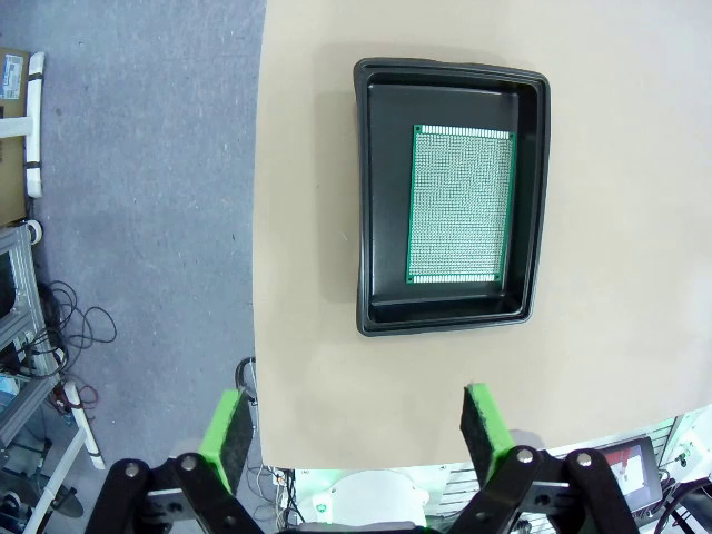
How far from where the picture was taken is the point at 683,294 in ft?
1.15

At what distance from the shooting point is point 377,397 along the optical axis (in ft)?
1.14

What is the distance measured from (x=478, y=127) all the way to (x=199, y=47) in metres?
1.02

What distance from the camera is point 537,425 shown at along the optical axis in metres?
0.38

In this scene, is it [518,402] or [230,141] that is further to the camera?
[230,141]

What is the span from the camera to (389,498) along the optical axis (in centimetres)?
52.3

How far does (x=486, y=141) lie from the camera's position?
0.903 ft

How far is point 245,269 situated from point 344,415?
0.94 meters

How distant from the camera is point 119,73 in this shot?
947 mm

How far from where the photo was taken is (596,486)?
78 mm

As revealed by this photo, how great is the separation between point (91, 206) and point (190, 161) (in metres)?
0.38

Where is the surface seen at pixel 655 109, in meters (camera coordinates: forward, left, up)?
(0.276, -0.280, 0.152)

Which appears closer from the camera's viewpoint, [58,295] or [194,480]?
[194,480]

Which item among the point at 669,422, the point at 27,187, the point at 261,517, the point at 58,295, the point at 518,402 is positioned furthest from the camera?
the point at 261,517

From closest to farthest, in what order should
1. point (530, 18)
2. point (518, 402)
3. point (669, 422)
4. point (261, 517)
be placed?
point (530, 18) < point (518, 402) < point (669, 422) < point (261, 517)

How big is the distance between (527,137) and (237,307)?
44.84 inches

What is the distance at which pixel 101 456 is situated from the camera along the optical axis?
4.778 ft

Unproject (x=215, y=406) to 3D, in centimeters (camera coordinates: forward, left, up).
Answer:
(139.6, 53.5, -51.1)

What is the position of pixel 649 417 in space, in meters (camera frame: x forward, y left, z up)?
(0.415, -0.399, -0.199)

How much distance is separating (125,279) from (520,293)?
1261 millimetres

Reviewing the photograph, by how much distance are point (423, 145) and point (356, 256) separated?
0.314 ft

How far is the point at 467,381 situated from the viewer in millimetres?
350
